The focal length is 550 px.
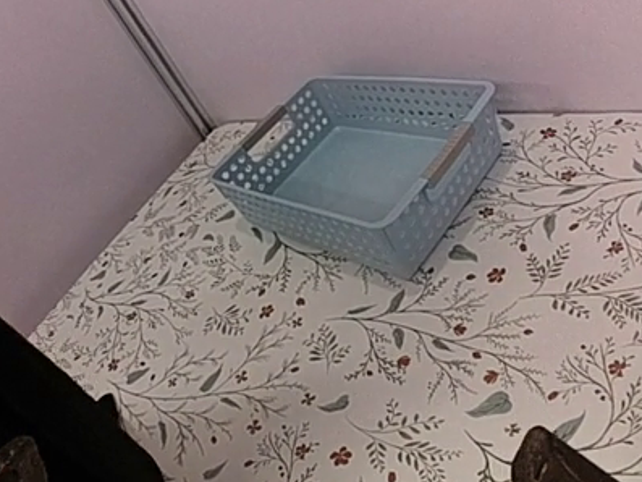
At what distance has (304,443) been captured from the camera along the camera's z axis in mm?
434

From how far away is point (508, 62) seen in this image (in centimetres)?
56.0

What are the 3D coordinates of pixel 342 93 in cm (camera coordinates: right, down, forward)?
(2.8, -19.0, 69.7)

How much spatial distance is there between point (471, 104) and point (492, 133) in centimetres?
4.4

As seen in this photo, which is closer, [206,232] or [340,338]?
[340,338]

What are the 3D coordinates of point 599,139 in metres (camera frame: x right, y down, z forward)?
(0.288, -0.097, 0.514)

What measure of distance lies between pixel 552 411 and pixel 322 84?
1.659ft

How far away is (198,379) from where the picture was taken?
54.0cm

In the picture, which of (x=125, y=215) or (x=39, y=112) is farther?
(x=125, y=215)

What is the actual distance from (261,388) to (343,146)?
0.355m

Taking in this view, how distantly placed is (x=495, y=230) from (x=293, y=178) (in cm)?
30.6

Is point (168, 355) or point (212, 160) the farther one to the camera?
point (212, 160)

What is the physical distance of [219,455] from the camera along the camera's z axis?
45.9 centimetres

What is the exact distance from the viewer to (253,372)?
0.514 m

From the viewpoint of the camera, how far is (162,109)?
0.931 meters

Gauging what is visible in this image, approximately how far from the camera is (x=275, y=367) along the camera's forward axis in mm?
507

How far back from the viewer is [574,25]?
1.572 feet
